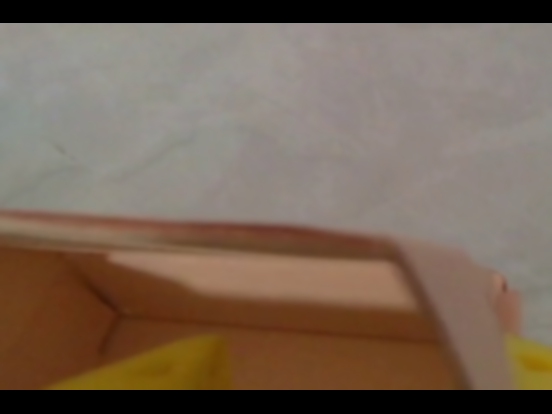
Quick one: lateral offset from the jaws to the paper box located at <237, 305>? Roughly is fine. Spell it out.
three centimetres left
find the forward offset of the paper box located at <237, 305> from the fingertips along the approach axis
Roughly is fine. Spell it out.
eight centimetres
